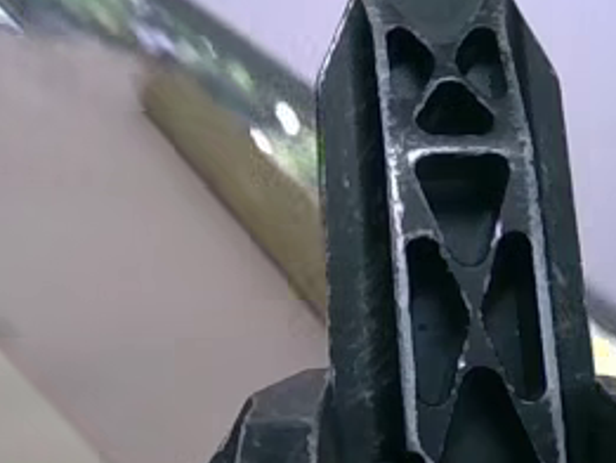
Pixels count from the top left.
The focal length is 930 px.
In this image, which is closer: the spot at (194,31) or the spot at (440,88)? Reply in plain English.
Between the spot at (194,31) and the spot at (440,88), the one closer to the camera is the spot at (440,88).
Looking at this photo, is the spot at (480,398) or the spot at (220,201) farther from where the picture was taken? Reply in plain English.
Of the spot at (480,398) and the spot at (220,201), the one farther from the camera is the spot at (220,201).
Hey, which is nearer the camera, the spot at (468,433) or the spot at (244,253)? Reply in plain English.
Weighing the spot at (468,433) against the spot at (244,253) for camera distance, the nearer is the spot at (468,433).
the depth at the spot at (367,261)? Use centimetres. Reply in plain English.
Relative to the camera, the spot at (367,261) sits at a depth of 9.7 cm.
